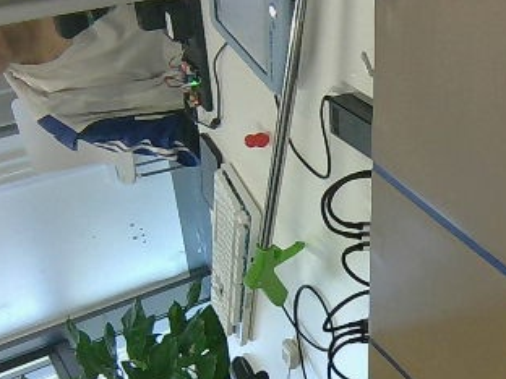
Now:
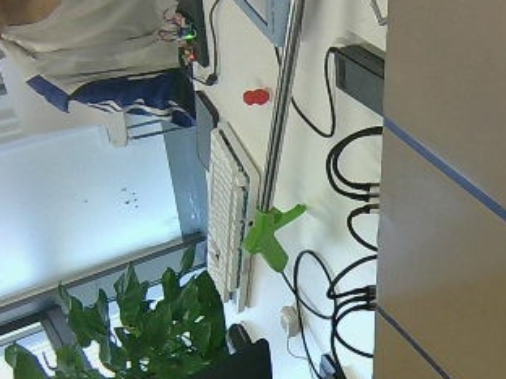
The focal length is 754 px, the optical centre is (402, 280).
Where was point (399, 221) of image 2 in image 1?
[388, 258]
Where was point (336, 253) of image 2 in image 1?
[333, 288]
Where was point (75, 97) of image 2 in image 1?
[83, 137]
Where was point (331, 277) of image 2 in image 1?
[328, 311]
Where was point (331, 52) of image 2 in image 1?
[326, 100]
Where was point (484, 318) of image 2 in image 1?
[467, 349]
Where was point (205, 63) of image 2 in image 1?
[209, 108]
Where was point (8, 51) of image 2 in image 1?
[20, 90]
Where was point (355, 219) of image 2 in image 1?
[350, 256]
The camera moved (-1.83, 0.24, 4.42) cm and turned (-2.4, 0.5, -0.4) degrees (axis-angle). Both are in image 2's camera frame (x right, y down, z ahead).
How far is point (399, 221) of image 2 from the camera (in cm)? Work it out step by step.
Same point in image 1: (388, 258)
Lens distortion: small
Corrected for the turn = (388, 258) rotated by (2.4, -0.5, 0.4) degrees = (382, 226)
Parallax in x = 382 - 399 = -17 px
Pixels from centre = 382 - 402 = -20 px
Depth = (focal length * move right - pixels from centre * move ahead) / parallax = (754 * (-1.83) - (-20) * 4.42) / (-17) = (-1379.82 - (-88.4)) / (-17) = -1291.42 / (-17) = 76.0 cm
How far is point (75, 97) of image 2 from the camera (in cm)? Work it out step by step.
Same point in image 1: (83, 137)
Lens distortion: small
Corrected for the turn = (83, 137) rotated by (2.4, -0.5, 0.4) degrees = (73, 101)
Parallax in y = 101 - 97 = 4 px, too small to triangulate
Estimated depth ~ 145.5 cm
